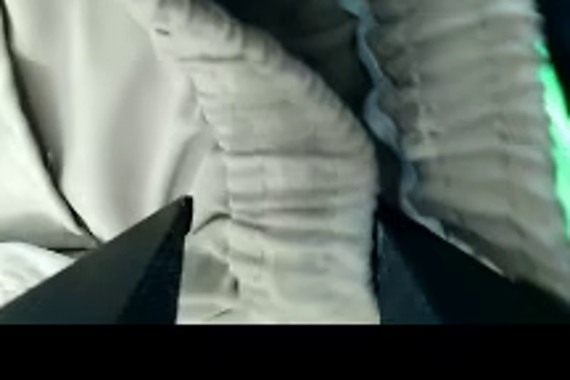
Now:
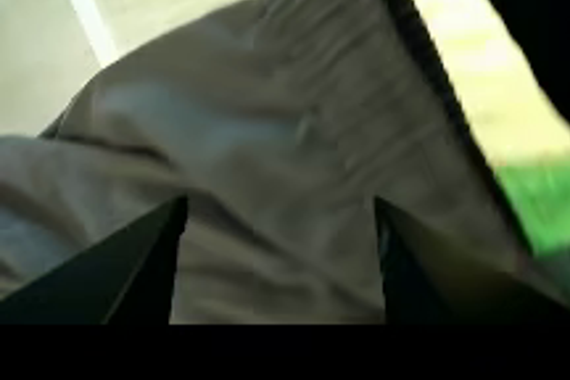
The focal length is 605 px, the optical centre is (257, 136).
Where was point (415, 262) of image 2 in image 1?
on the gripper
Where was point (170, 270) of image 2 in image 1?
on the gripper
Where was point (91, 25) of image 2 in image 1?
out of view
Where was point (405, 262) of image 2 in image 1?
on the gripper
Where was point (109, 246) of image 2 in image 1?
on the gripper
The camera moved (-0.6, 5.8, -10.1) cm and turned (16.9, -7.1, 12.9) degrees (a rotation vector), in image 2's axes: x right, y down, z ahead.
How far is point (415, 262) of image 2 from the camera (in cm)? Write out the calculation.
Same point in image 1: it moves with the camera, so can't triangulate
Depth by eye ≈ 13.0 cm
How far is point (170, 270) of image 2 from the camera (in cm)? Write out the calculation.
Same point in image 1: it moves with the camera, so can't triangulate
Depth by eye ≈ 15.2 cm
